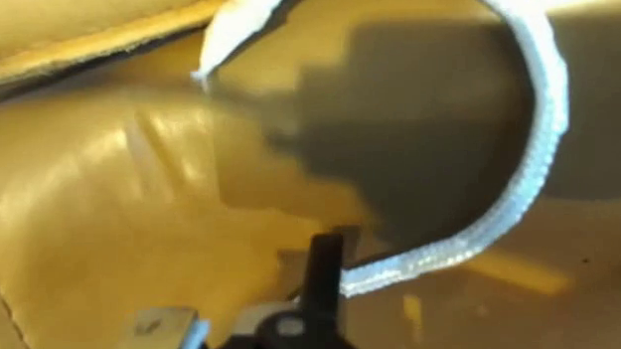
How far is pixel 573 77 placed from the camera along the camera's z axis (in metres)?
0.154

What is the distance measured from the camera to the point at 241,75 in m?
0.169

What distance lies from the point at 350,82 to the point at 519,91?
37 mm

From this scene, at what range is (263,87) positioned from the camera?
168 millimetres

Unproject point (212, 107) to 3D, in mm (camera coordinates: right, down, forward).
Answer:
(-22, -15, 171)

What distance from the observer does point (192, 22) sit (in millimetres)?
166

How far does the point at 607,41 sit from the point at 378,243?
0.068 metres

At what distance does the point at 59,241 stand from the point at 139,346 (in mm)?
65

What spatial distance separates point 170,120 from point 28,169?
0.032 meters

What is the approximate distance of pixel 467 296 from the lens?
0.171 metres

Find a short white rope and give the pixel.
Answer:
(551, 81)

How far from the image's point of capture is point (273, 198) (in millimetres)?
174

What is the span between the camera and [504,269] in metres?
0.168

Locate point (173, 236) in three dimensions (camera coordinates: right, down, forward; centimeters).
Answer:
(-3.2, 1.5, 17.5)

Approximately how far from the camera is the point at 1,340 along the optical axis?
0.173m
